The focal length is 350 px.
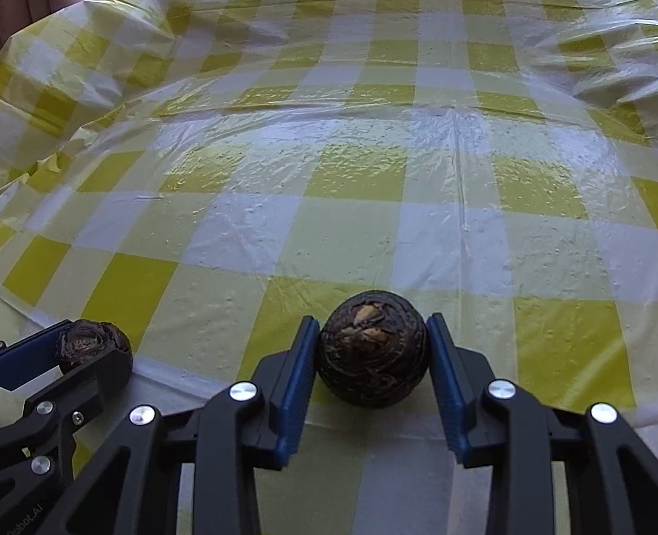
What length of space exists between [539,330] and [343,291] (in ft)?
0.289

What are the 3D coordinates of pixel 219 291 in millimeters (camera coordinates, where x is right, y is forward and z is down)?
(-54, 165, 12)

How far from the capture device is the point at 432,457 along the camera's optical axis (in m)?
0.106

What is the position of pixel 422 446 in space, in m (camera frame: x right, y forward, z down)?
(0.031, 0.109, 0.064)

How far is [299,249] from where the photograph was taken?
0.570 ft

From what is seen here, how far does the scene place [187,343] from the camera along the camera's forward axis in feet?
0.489

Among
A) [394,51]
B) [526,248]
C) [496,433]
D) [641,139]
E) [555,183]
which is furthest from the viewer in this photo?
[394,51]

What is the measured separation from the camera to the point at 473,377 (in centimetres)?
8.4

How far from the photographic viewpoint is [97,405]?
10.5 centimetres

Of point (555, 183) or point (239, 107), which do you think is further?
point (239, 107)

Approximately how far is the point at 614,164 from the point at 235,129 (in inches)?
11.87

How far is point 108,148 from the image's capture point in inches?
11.42

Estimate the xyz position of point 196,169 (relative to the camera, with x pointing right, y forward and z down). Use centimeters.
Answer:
(-9.8, 23.5, -6.9)

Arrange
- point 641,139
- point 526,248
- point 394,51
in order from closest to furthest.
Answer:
point 526,248
point 641,139
point 394,51

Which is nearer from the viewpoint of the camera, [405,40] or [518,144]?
[518,144]

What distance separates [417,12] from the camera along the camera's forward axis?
0.341m

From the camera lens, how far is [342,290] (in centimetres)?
15.5

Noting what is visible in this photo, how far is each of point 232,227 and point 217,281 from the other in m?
0.036

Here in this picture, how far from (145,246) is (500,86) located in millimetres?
325

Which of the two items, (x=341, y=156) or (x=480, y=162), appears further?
(x=341, y=156)

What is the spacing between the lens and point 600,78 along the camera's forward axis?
23.2cm

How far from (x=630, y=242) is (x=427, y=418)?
0.154 metres

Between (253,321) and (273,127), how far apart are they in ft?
0.555
